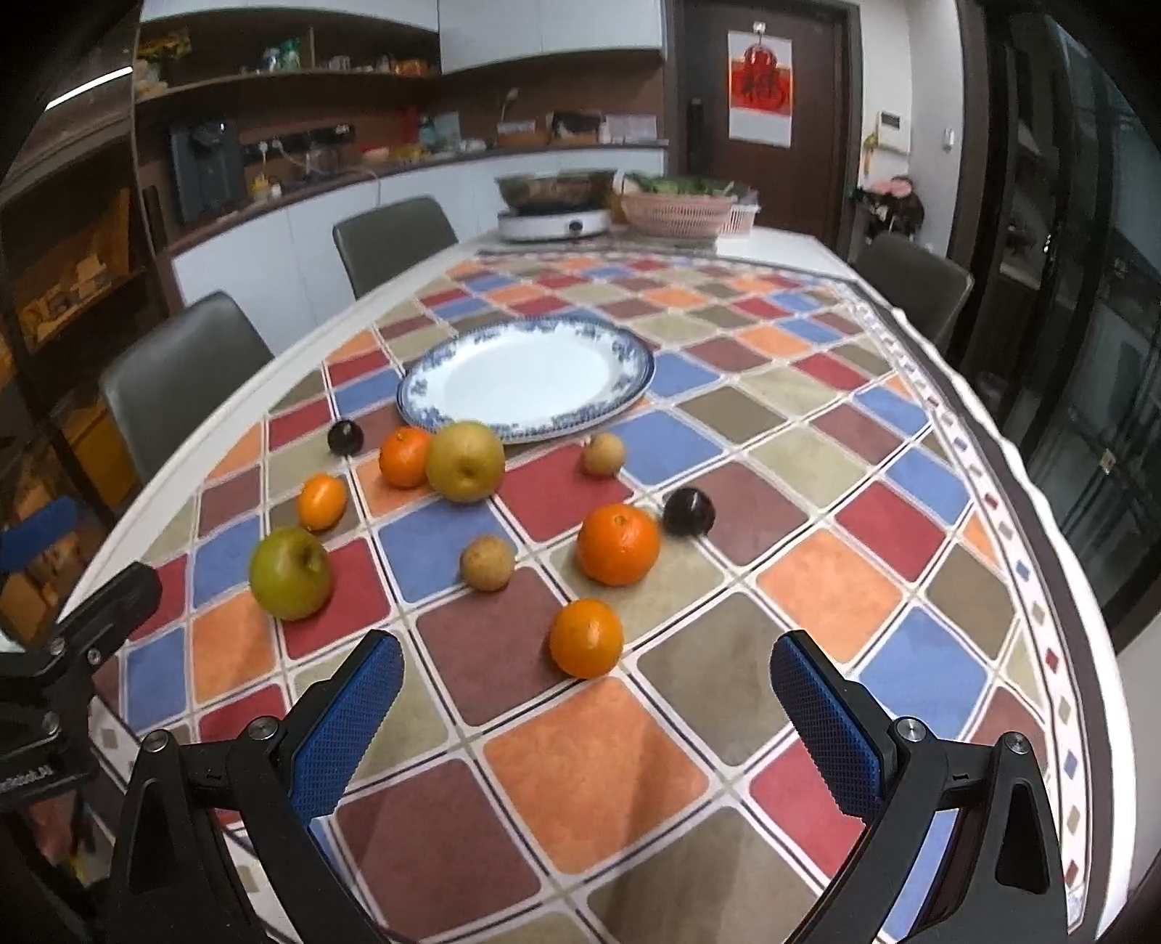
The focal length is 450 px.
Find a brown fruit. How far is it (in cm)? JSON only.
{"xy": [485, 562], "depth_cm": 20.5}
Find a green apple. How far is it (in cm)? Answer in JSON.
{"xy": [292, 582], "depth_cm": 18.3}
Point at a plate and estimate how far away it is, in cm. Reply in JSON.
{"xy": [554, 375], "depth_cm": 36.8}
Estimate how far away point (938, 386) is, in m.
0.371
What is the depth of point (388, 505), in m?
0.267
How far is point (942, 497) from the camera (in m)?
0.252
